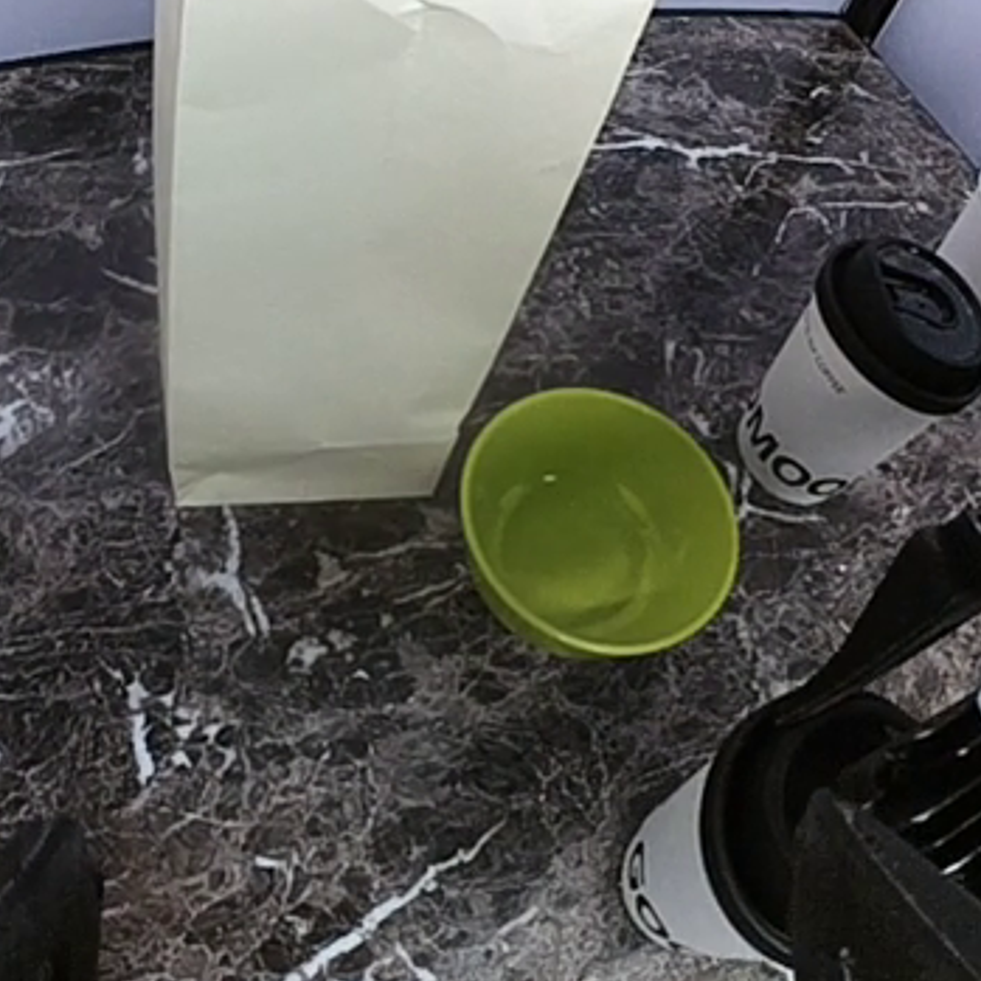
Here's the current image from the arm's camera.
if the gripper shifts left, is it moving away from the black lid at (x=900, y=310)? yes
From the camera's view, to reach the black lid, which way must the green bowl at (x=594, y=507) travel horizontally? right
Would the fingertips overshoot the level of the black lid were the gripper moved 20 inches forward along its axis? yes
Does the green bowl at (x=594, y=507) need to move down or up in the image so that it reaches the black lid? up
Would moving the gripper ahead by 8 inches leave its fingertips short of the green bowl at (x=594, y=507)? yes
